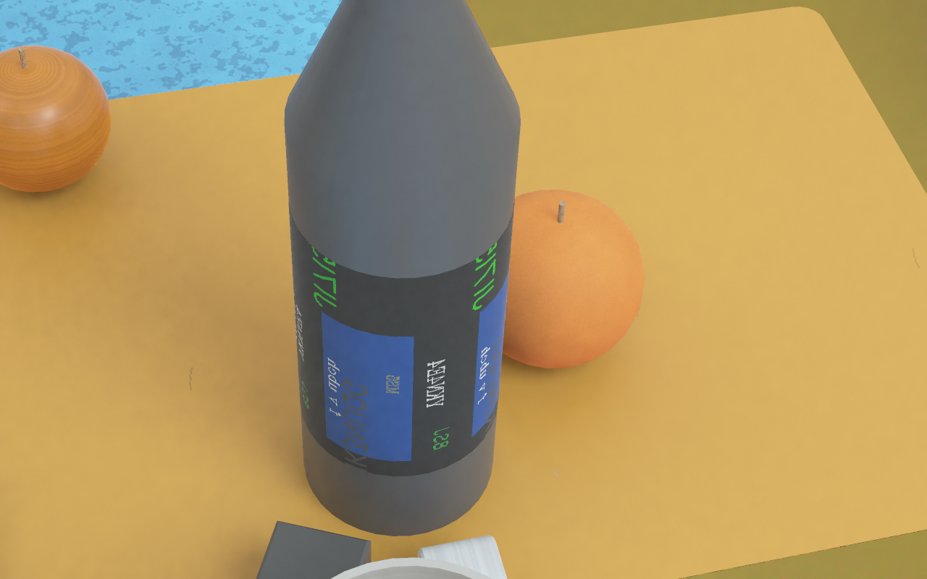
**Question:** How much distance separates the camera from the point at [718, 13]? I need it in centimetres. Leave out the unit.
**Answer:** 235.3

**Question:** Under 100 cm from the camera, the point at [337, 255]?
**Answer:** Yes.

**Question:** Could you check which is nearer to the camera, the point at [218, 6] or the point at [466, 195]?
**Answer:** point at [466, 195]

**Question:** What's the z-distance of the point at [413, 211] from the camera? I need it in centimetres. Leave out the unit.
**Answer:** 53.8

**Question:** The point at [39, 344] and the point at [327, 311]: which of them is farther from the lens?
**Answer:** point at [39, 344]

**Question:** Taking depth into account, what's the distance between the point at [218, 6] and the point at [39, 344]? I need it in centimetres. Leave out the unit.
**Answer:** 23.0

